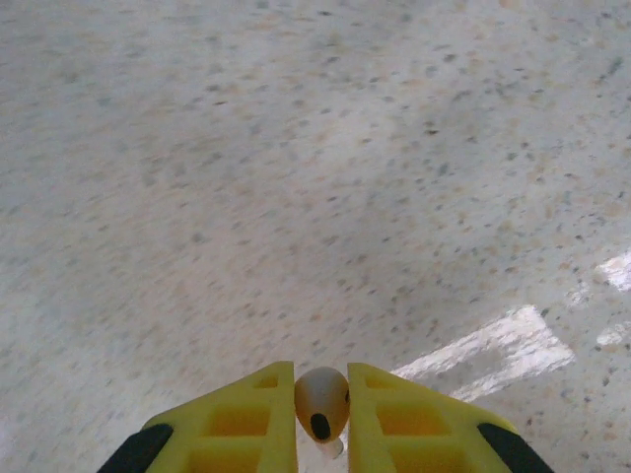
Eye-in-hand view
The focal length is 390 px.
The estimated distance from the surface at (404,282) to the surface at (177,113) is 0.107 m.
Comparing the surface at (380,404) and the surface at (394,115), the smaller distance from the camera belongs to the surface at (380,404).
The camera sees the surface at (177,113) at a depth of 0.149 m.
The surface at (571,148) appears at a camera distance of 0.115 m.
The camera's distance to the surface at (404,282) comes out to 0.139 m.
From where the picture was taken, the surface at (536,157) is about 0.118 m away.
